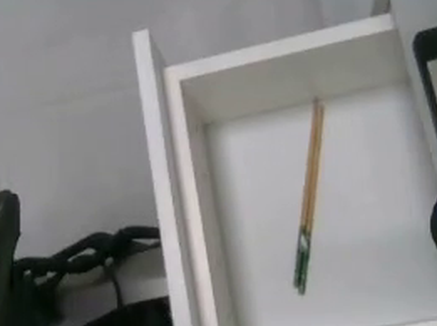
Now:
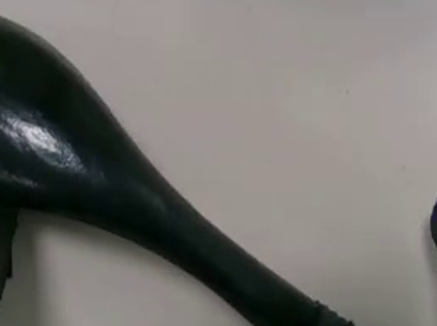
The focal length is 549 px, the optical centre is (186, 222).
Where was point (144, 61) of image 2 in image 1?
out of view
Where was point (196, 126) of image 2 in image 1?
out of view
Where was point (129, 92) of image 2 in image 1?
out of view
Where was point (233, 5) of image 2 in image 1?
out of view
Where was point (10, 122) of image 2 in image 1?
out of view
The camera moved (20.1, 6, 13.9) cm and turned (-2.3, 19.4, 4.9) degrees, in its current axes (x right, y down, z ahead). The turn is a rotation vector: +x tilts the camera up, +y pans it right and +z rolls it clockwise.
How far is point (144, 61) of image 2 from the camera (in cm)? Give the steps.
In image 1: out of view, so can't triangulate
Estimated depth: about 14.9 cm
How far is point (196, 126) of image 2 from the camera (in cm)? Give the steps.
In image 1: out of view, so can't triangulate
Estimated depth: about 14.9 cm
